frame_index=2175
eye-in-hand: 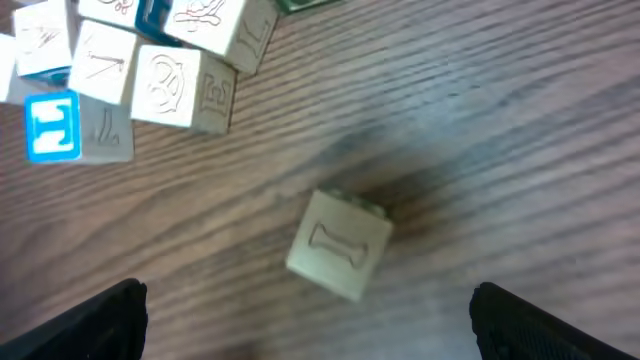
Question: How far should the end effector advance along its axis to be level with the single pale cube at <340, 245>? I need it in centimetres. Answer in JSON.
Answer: {"value_cm": 2}

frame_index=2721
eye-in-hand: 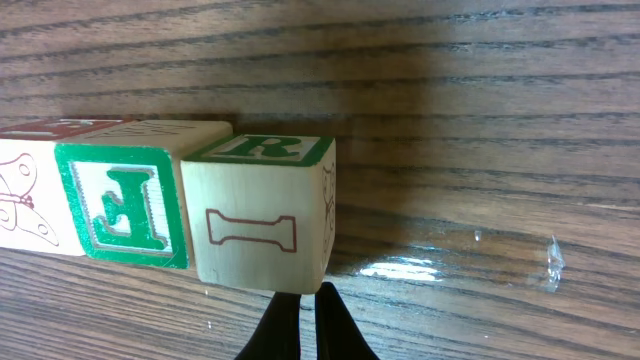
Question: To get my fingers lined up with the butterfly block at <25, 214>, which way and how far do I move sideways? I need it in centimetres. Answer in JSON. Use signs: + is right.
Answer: {"right_cm": -7}

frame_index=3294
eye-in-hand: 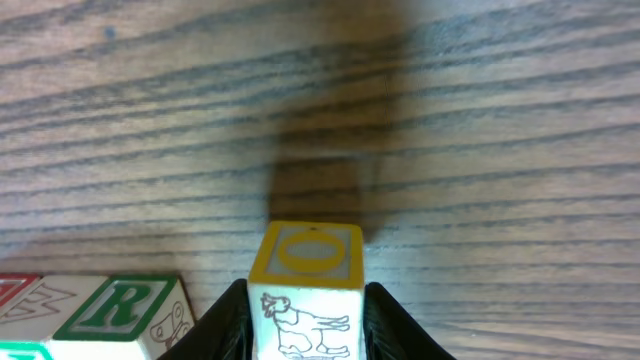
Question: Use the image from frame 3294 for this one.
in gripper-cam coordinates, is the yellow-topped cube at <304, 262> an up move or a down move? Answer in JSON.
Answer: {"value": "up"}

